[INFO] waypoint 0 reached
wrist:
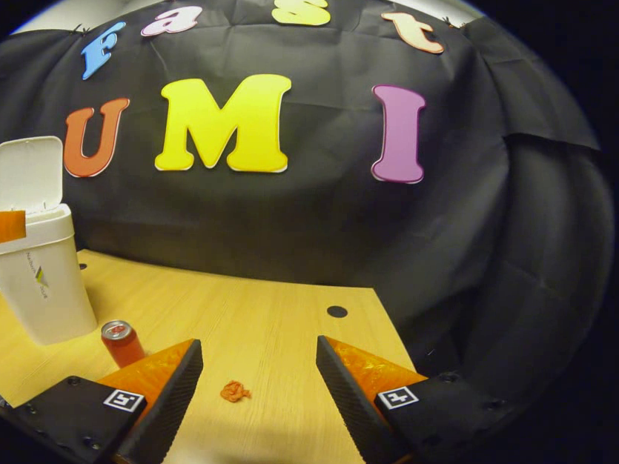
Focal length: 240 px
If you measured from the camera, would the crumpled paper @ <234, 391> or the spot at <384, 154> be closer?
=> The crumpled paper @ <234, 391> is in front.
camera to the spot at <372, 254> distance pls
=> Roughly 26.2 inches from the viewpoint.
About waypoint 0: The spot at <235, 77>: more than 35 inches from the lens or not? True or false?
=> false
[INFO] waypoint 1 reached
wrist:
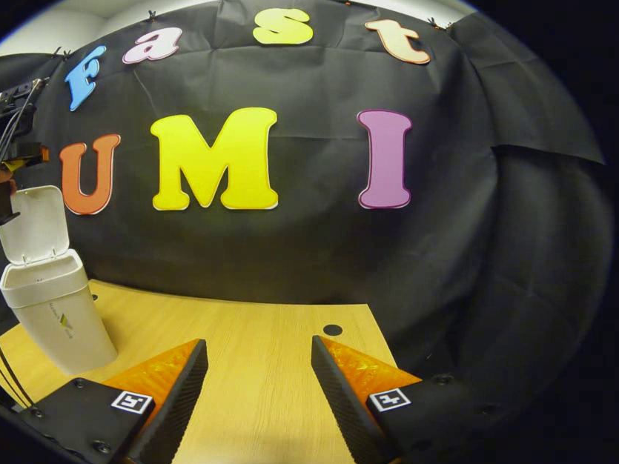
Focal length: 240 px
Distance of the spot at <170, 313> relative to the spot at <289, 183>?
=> The distance is about 21.9 inches.
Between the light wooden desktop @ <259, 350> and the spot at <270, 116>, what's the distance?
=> Best guess: 26.6 inches.
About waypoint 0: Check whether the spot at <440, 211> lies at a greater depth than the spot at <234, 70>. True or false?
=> true
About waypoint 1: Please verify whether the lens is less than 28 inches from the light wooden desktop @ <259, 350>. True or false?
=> true
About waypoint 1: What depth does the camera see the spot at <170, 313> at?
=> About 23.0 inches from the camera.
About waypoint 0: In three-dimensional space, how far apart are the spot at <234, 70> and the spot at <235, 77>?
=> About 1.2 inches, straight-line.
